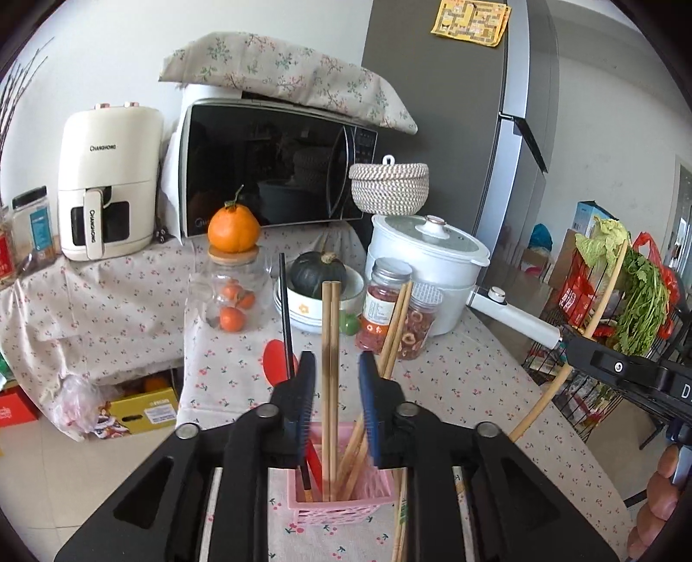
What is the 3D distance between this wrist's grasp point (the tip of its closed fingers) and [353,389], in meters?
0.248

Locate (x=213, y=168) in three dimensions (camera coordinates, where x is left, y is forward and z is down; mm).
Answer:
(217, 389, -214)

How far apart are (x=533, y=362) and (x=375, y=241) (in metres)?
0.503

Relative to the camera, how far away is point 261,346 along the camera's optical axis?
394mm

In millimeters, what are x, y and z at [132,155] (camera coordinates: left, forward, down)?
(368, 320, -244)

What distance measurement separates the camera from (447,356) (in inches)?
17.58

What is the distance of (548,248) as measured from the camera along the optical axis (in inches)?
79.45

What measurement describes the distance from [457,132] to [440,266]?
477mm

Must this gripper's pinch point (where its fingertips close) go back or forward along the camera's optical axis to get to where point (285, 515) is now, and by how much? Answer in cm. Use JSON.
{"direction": "forward", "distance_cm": 5.8}

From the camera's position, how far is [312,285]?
426 mm

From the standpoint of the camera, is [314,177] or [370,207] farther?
[314,177]

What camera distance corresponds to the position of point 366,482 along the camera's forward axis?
18.1 cm

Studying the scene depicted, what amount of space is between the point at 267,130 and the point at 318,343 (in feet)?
1.306

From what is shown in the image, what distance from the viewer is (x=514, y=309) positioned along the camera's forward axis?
0.415 metres

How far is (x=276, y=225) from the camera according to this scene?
55.0cm

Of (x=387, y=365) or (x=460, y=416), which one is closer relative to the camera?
(x=387, y=365)

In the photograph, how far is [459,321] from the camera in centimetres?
55.1

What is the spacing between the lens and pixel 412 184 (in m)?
0.461

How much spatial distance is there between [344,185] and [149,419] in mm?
717

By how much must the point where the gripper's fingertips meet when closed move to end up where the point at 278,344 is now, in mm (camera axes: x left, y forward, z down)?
(43, 55, 3)

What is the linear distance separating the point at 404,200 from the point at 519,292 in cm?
177.9

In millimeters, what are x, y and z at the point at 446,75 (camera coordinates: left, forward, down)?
(-316, 533, -632)

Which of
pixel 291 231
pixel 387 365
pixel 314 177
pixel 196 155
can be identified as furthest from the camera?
pixel 291 231

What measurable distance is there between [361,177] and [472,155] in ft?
1.187

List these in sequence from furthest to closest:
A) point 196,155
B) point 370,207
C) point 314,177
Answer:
1. point 314,177
2. point 370,207
3. point 196,155

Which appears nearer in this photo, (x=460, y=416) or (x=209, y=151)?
(x=460, y=416)

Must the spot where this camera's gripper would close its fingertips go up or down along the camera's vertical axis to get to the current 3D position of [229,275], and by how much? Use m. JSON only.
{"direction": "up", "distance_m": 0.059}
